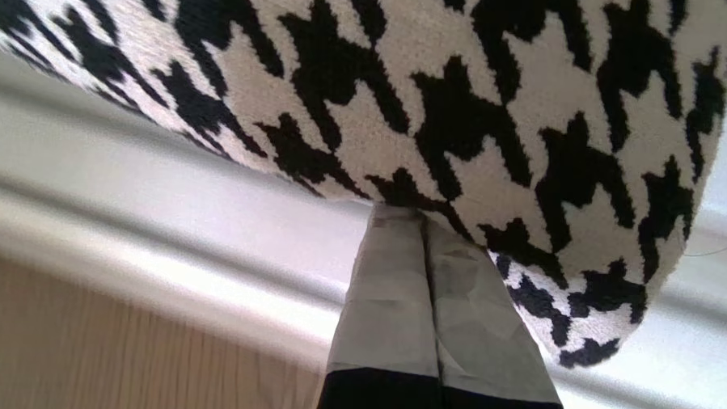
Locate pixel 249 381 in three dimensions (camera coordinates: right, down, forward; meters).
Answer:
(-0.065, 0.102, 0.296)

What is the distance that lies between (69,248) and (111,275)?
0.02m

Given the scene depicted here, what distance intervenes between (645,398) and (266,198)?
16.8cm

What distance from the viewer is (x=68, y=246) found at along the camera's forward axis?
0.759ft

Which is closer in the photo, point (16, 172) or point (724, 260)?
point (724, 260)

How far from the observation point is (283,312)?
0.707 ft

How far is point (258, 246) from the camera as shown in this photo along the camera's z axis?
21.6 cm

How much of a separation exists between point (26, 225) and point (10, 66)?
0.07 m

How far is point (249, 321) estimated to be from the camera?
0.22 m

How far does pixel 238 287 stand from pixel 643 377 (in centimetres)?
16.4

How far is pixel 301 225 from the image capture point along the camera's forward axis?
21.3 centimetres

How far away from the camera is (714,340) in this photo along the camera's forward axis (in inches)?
7.45

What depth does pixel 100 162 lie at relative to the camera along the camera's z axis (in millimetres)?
225

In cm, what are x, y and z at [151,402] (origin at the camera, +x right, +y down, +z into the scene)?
(-12.6, 11.9, 30.7)

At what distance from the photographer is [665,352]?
0.632 feet

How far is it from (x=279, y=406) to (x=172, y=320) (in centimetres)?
8.0

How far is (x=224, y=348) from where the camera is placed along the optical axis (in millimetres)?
298

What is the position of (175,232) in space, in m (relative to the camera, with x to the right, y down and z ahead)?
(-0.079, 0.012, 0.221)

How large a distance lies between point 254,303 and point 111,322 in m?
0.14
